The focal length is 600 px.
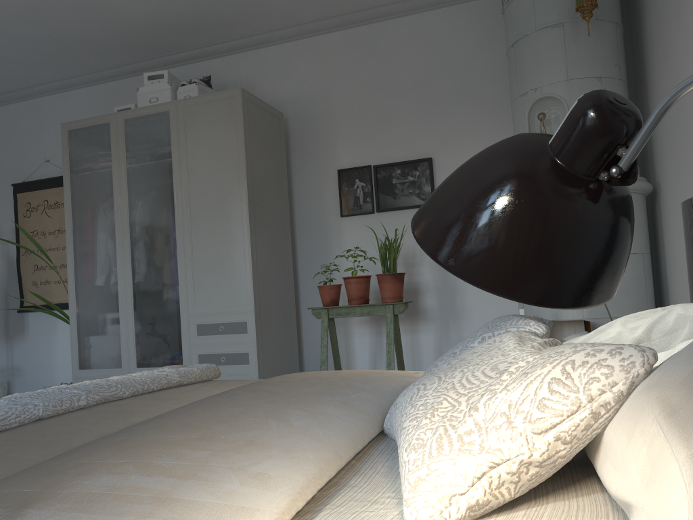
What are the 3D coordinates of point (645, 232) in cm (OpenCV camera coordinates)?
(156, -20, 314)

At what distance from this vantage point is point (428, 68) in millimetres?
4116

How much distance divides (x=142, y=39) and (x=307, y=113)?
1335 millimetres

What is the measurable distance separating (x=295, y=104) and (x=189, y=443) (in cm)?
376

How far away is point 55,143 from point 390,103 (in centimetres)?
298

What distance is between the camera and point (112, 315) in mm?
6307

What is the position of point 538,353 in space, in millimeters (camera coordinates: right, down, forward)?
(276, 118, 862)

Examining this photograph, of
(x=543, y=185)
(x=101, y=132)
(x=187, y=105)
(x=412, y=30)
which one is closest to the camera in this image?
(x=543, y=185)

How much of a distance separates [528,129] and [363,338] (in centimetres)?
180

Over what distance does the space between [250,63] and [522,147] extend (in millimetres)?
4515

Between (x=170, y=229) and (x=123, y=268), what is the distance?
2532 millimetres

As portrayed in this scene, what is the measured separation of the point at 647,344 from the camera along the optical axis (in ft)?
3.50

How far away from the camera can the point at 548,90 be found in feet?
10.4

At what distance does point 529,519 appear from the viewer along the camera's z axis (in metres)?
0.74

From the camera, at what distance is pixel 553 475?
0.90 metres

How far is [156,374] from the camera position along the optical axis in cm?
204

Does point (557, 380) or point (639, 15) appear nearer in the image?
point (557, 380)

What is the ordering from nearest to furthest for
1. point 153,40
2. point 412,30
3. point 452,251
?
1. point 452,251
2. point 412,30
3. point 153,40

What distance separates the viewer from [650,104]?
3235 mm

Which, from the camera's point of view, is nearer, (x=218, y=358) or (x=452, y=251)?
(x=452, y=251)

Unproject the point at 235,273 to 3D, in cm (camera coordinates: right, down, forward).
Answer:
(-69, 2, 374)

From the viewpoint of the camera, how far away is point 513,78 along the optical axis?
3389mm

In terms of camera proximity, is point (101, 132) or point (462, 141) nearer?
point (462, 141)
